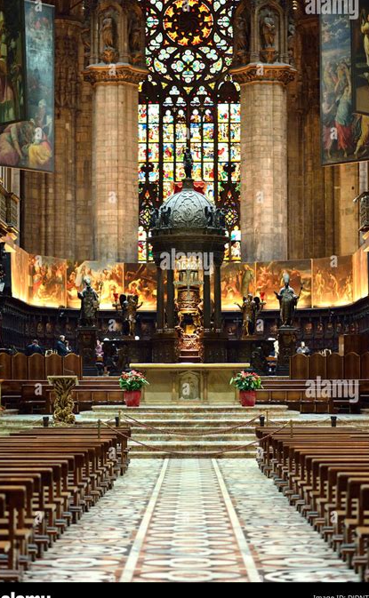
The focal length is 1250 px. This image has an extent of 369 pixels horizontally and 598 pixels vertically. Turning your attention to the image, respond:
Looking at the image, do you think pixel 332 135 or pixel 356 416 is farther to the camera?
pixel 332 135

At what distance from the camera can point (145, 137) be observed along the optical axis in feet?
171

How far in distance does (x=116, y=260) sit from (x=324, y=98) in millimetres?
12741

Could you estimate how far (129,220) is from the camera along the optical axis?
45224 mm

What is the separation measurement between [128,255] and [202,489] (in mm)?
29217

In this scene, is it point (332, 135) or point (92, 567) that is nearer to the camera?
point (92, 567)

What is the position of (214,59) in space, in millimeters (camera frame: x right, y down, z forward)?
(1279, -10159, 52823)

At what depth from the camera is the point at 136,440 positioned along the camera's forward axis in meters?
22.5

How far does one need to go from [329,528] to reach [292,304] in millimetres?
26695

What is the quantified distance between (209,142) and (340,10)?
1842cm

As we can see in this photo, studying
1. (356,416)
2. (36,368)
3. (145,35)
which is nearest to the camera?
(356,416)

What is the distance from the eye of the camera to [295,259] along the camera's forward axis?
154 ft

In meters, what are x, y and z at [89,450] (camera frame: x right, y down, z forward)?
(-1.09, 1.74, 14.40)

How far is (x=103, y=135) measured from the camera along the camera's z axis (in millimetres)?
45441

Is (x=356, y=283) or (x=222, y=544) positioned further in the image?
(x=356, y=283)

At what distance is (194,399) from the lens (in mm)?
27245

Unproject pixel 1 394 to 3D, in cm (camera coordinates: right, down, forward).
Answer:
(-422, 219, 2883)

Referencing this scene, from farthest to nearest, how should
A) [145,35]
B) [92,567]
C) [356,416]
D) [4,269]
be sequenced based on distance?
[145,35] → [4,269] → [356,416] → [92,567]

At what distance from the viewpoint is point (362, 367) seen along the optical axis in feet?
103

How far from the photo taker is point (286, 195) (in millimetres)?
49106

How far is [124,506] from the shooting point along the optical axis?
46.5 feet

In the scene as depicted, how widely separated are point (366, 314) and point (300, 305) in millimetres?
4951

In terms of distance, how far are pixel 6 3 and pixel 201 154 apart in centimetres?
2391
